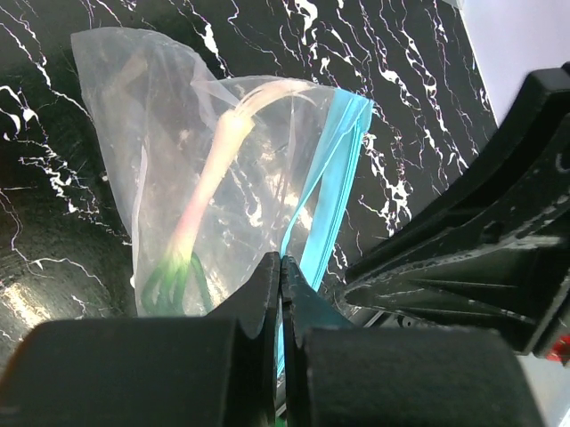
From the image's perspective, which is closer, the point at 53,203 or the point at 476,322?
the point at 476,322

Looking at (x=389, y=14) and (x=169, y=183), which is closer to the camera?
(x=169, y=183)

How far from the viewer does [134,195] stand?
1.086 feet

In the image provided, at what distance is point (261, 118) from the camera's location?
0.420m

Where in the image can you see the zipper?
[329, 196]

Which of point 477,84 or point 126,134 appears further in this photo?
point 477,84

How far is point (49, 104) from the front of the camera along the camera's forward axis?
285 millimetres

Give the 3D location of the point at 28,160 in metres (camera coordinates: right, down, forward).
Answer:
(-0.211, -0.046, 0.280)

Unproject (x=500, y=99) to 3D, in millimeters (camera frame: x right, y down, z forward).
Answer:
(353, -195, 568)

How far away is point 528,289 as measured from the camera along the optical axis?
13.1 centimetres

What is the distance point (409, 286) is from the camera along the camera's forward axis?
5.86 inches

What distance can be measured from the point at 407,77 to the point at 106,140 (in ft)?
1.258

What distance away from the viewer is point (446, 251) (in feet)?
0.443

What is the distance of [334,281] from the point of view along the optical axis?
0.429 m

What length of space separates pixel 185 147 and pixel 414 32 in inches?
13.78

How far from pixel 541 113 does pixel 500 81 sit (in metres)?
0.552

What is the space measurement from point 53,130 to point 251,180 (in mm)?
204

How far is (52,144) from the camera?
11.32 inches
